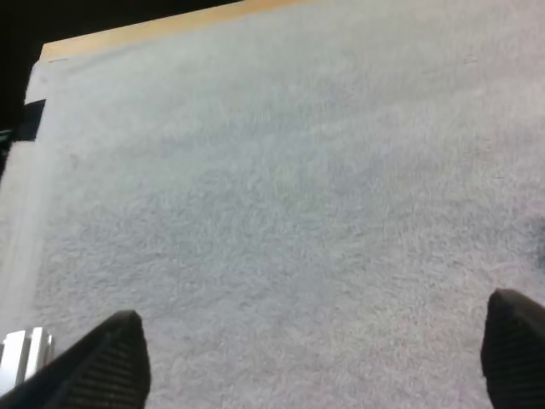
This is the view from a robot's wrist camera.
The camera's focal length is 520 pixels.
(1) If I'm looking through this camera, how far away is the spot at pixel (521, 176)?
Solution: Somewhere near 0.401 metres.
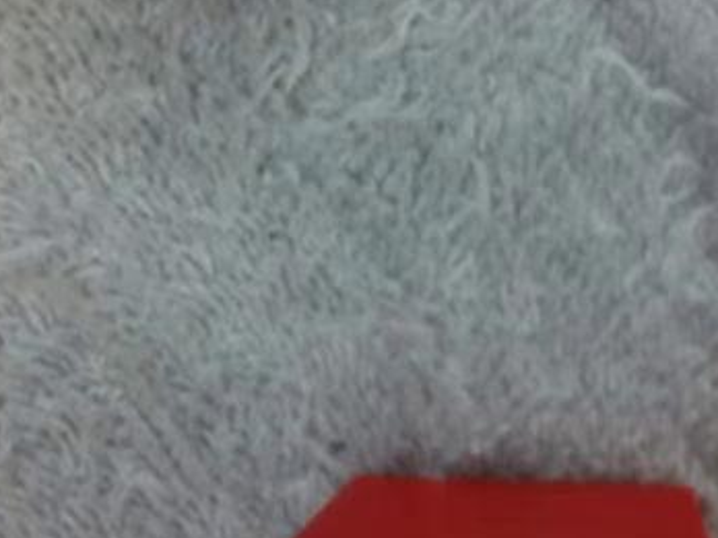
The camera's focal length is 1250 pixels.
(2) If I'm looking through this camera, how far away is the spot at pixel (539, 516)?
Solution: Somewhere near 0.118 metres.
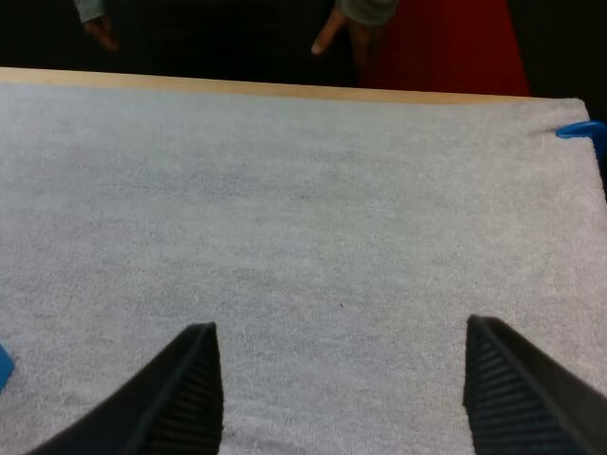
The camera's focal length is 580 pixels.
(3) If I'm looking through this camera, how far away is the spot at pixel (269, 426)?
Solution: Somewhere near 0.426 metres.
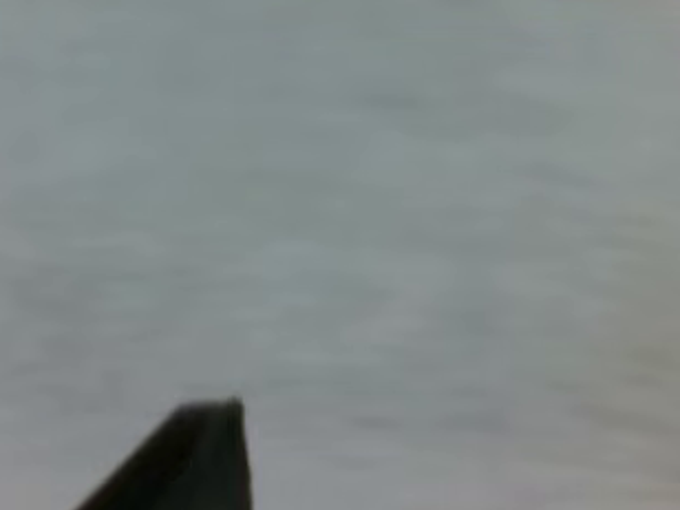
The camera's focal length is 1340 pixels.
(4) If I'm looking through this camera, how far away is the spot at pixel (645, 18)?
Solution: Somewhere near 0.432 metres.
